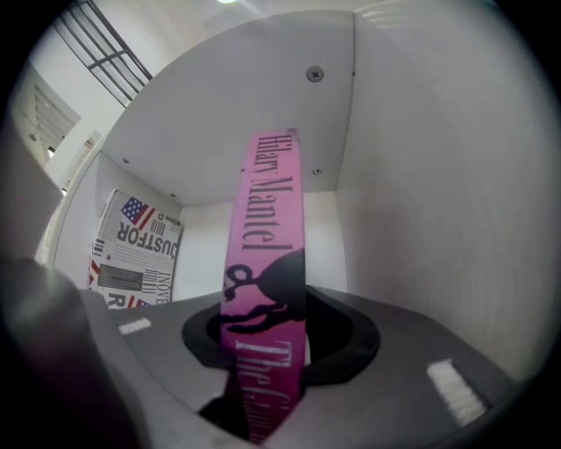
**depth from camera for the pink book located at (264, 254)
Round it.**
6 cm.

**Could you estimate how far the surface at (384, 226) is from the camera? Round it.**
8 cm.

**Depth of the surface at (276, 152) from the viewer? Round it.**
9 cm.

